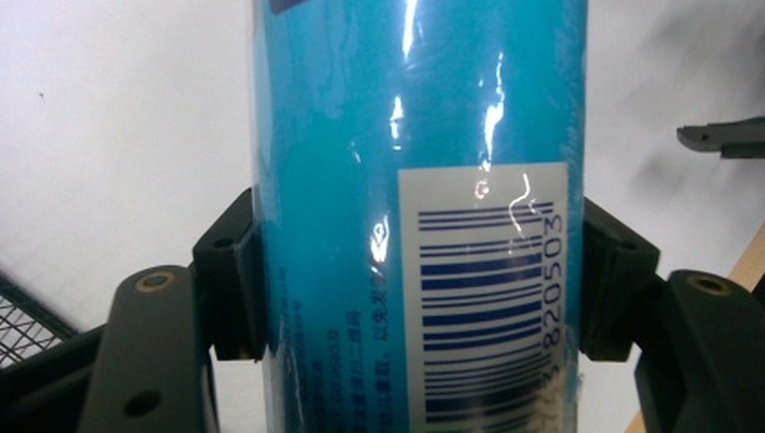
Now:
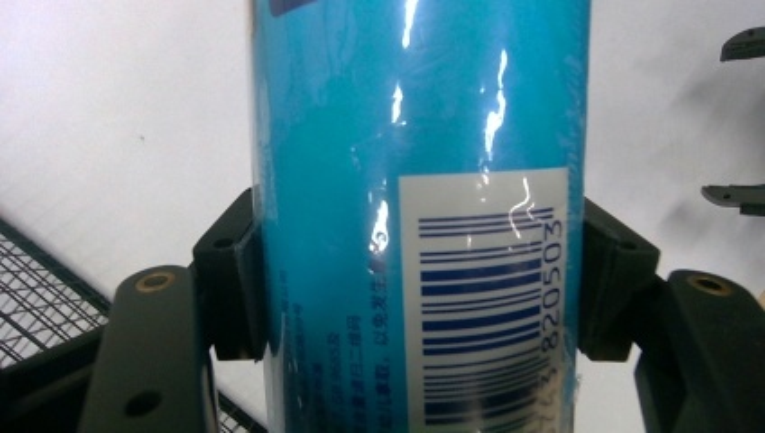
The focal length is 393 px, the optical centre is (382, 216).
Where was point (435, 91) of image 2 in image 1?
moved
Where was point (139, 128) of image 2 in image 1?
[38, 85]
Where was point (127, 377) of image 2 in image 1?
on the gripper
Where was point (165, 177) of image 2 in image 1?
[69, 139]
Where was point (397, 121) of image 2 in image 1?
moved
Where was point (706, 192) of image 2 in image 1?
[682, 134]
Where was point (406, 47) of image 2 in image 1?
moved
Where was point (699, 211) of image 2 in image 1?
[676, 163]
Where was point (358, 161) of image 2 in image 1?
moved
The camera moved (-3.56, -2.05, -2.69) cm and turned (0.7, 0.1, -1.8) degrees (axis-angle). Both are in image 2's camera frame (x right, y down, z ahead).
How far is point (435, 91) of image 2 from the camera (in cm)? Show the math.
In image 1: it moved, so can't triangulate
Depth ≈ 6.0 cm
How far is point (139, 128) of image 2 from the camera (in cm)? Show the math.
In image 1: (38, 85)
Lens distortion: small
With the camera's turn undone = (38, 85) rotated by (-0.7, -0.1, 1.8) degrees = (42, 79)
Shift in x = 42 − 139 = -97 px
Pixels from centre = 42 − 382 = -340 px
Depth = (focal length × move right − pixels from centre × move ahead) / shift = (393 × (-3.56) − (-340) × (-2.69)) / (-97) = (-1399.08 − 914.6) / (-97) = -2313.68 / (-97) = 23.9 cm
